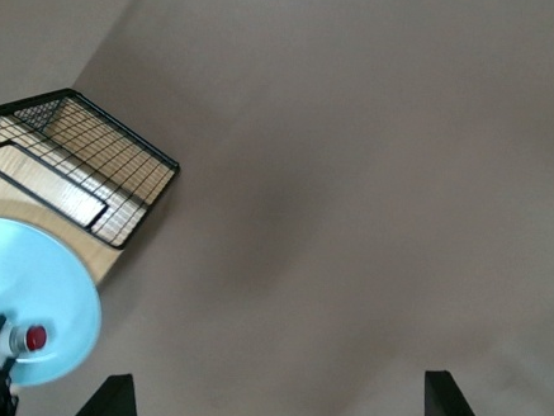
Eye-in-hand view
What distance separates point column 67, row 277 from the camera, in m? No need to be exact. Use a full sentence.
The depth of point column 67, row 277 is 0.48 m.
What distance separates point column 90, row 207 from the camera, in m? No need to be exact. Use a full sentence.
The depth of point column 90, row 207 is 0.47 m.
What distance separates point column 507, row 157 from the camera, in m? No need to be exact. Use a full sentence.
The depth of point column 507, row 157 is 0.62 m.
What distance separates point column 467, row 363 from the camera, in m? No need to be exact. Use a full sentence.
The depth of point column 467, row 363 is 0.73 m.
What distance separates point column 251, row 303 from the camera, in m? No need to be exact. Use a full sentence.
The depth of point column 251, row 303 is 0.70 m.
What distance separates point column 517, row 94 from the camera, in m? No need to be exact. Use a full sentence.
The depth of point column 517, row 94 is 0.59 m.
